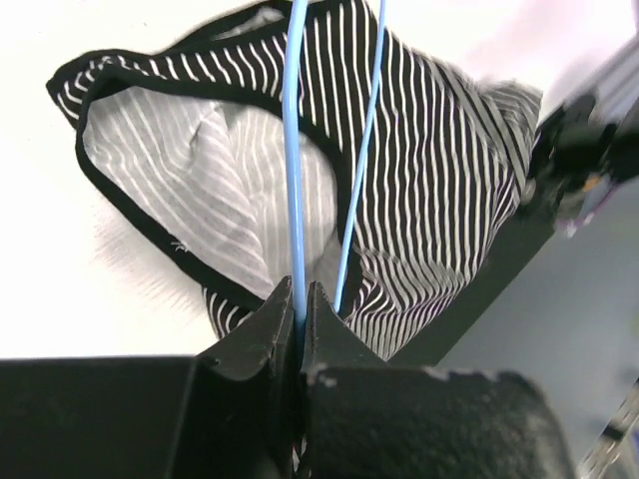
point (618, 218) camera range (cm)	58
point (441, 190) or point (617, 103) nearer camera	point (441, 190)
point (117, 179) z distance from camera (cm)	26
sensor-to-point (227, 62) distance (cm)	28
closer: point (194, 331) or point (586, 372)	point (194, 331)
point (117, 179) to point (441, 190) dist (cm)	25
